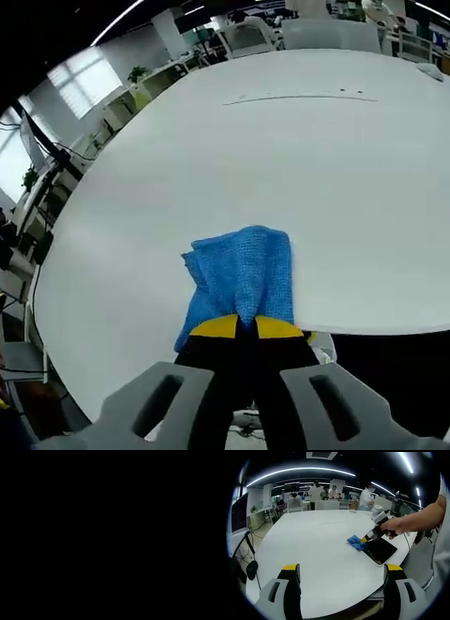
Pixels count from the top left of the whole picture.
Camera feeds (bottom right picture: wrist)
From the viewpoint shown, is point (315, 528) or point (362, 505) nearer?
point (315, 528)

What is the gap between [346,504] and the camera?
10.569 feet

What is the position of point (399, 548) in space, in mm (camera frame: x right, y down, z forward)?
(393, 87, 382)

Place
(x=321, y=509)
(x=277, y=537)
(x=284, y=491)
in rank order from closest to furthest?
1. (x=277, y=537)
2. (x=321, y=509)
3. (x=284, y=491)

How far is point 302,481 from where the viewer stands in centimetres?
361.1

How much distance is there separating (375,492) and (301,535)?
21.134 ft

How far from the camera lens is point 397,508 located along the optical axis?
166.8 cm

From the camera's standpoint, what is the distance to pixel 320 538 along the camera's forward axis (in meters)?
0.454

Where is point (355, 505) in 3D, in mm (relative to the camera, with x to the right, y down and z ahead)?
(936, -1937, 4444)

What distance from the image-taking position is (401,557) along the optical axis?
0.305 m

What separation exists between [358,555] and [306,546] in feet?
0.885

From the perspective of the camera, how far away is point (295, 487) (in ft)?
5.809

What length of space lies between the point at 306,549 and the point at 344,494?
4.046 m

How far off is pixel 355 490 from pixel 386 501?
482.1 centimetres

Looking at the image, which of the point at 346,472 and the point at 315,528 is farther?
the point at 346,472

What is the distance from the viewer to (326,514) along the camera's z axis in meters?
1.063

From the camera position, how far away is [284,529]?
550 mm
